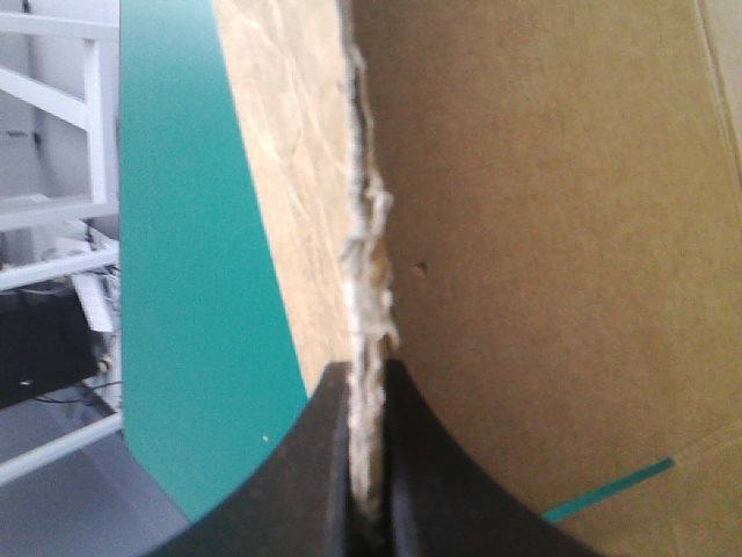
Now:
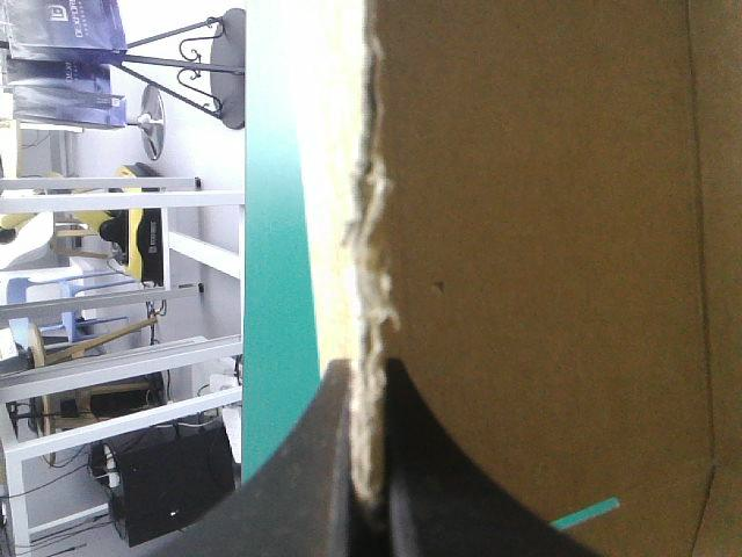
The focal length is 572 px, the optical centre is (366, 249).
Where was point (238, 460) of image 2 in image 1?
[96, 329]
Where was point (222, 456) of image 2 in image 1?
[76, 324]
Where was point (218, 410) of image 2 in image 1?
[70, 277]
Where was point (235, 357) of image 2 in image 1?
[86, 221]
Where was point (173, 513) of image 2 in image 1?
[26, 383]
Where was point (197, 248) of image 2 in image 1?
[31, 90]
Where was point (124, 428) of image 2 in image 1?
out of view
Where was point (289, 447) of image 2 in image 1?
on the gripper
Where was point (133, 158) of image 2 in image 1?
out of view
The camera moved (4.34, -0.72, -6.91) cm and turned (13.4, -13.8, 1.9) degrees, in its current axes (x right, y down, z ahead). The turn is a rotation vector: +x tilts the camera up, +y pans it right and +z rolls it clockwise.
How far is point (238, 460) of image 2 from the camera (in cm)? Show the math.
Same point in image 1: (96, 329)
Lens distortion: small
With the camera's turn undone = (96, 329) rotated by (-13.4, 13.8, -1.9) degrees = (244, 467)
Shift in y = 467 - 460 = 7 px, too small to triangulate
Depth ≈ 230.7 cm
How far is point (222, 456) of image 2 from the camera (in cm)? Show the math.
Same point in image 1: (76, 324)
Lens distortion: small
With the camera's turn undone = (76, 324) rotated by (-13.4, 13.8, -1.9) degrees = (227, 462)
Shift in y = 462 - 456 = 6 px, too small to triangulate
Depth ≈ 228.9 cm
